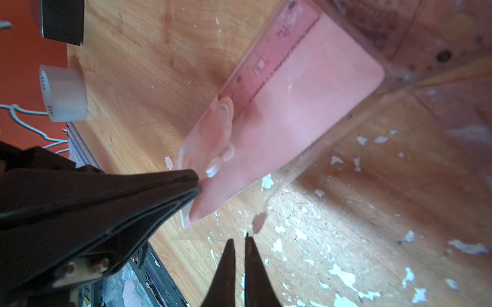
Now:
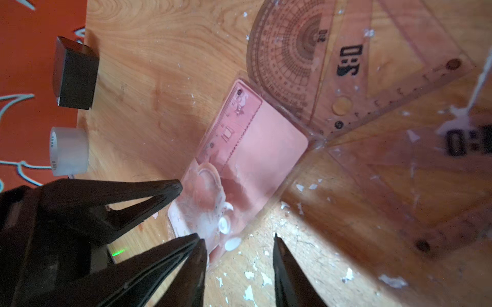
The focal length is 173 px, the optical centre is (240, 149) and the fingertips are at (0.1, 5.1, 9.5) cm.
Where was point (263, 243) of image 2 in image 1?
[302, 199]
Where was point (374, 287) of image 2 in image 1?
[439, 251]
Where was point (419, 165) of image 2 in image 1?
out of view
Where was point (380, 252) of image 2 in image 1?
[460, 216]
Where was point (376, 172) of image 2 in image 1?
[487, 122]
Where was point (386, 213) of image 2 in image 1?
[485, 174]
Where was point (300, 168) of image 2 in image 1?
[366, 116]
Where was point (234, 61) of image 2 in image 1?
out of view
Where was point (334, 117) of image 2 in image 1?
[438, 45]
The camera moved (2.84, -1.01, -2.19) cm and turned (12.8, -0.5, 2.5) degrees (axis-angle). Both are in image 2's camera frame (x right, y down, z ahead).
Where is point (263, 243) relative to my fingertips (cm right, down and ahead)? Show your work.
In image 1: (302, 199)
Lens distortion: small
With the camera's turn undone = (302, 199) rotated by (-12.8, 0.5, -2.5) degrees = (313, 242)
Disparity in x = 313 - 263 = 50 px
Pixels from centre = 313 - 240 = 73 px
Depth = (focal length · move right - pixels from centre · move ahead) / disparity = (173 · 2.84 - 73 · (-2.19)) / 50 = (491.32 - (-159.87)) / 50 = 651.19 / 50 = 13.0 cm
Right of the camera ≈ 1.7 cm
Down from the camera ≈ 6.6 cm
Offset = (right, down, depth) - fingertips = (1.7, 6.6, 13.0) - (0.1, 5.1, 9.5) = (1.6, 1.5, 3.5) cm
Between the fingers? no
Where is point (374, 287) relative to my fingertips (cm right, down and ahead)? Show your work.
In image 1: (439, 251)
Lens distortion: small
With the camera's turn undone = (439, 251) rotated by (-12.8, 0.5, -2.5) degrees = (485, 302)
Disparity in x = 485 - 374 = 111 px
Pixels from centre = 485 - 240 = 245 px
Depth = (focal length · move right - pixels from centre · move ahead) / disparity = (173 · 2.84 - 245 · (-2.19)) / 111 = (491.32 - (-536.55)) / 111 = 1027.87 / 111 = 9.3 cm
Right of the camera ≈ 7.2 cm
Down from the camera ≈ 7.0 cm
Offset = (right, down, depth) - fingertips = (7.2, 7.0, 9.3) - (0.1, 5.1, 9.5) = (7.1, 1.9, -0.2) cm
Between the fingers? no
